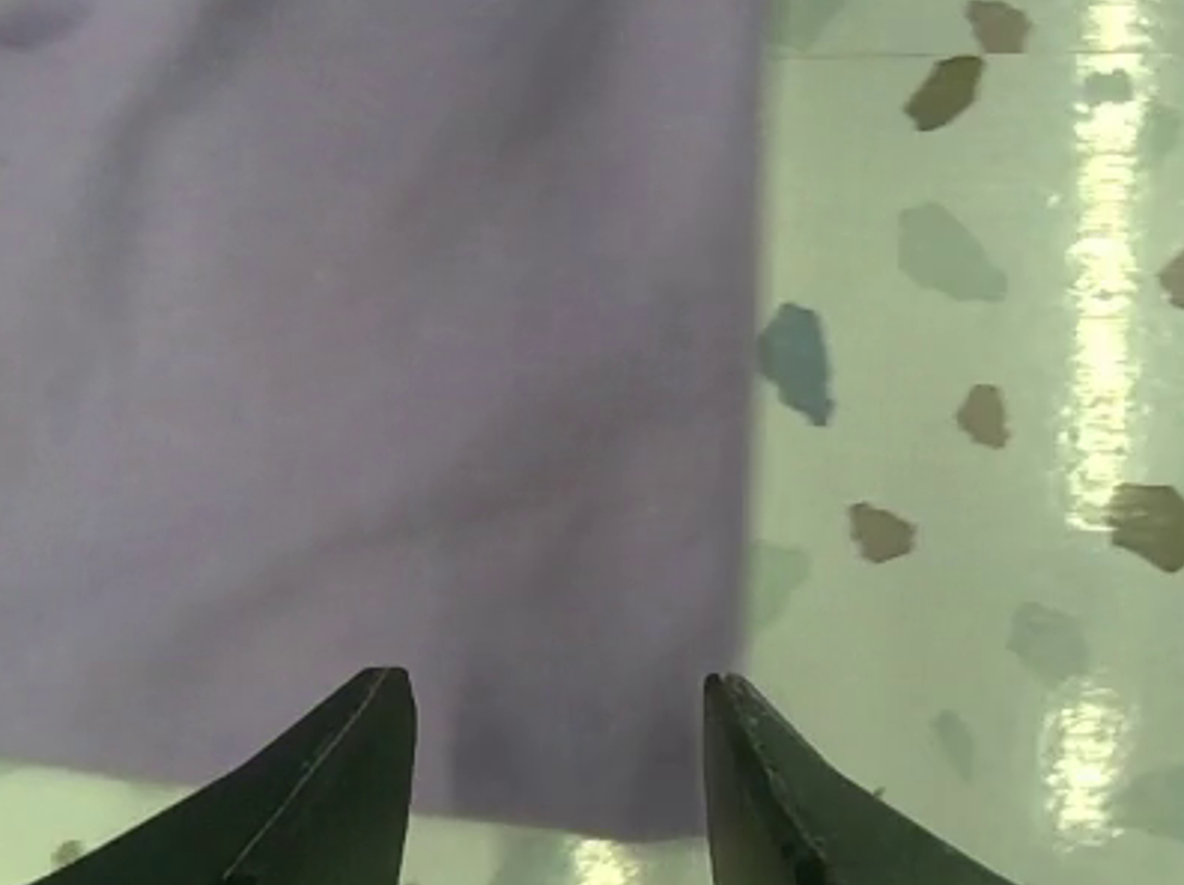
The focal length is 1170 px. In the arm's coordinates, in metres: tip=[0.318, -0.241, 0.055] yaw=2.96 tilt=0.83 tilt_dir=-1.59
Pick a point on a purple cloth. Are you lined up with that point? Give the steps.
Purple cloth: pixel (198, 195)
Where the gripper would land, going straight down: (613, 645)
Offset right in the picture ~ -0.071 m
Offset up in the picture ~ 0.075 m
Picture right, in the arm's axes = (cos(yaw), sin(yaw)) = (cos(2.96), sin(2.96)) = (-0.984, 0.181)
Picture up, in the arm's axes = (-sin(yaw), cos(yaw)) = (-0.181, -0.984)
Move = offset right * picture right + offset up * picture up = -0.071 * (-0.984, 0.181) + 0.075 * (-0.181, -0.984) = (0.056, -0.087) m
Target = tip + move = (0.318, -0.241) + (0.056, -0.087) = (0.374, -0.328) m
Length of the move = sqrt(0.056**2 + (-0.087)**2) = 0.103 m
Lined up (within 0.02 m)? 0.103 >= 0.02, so no
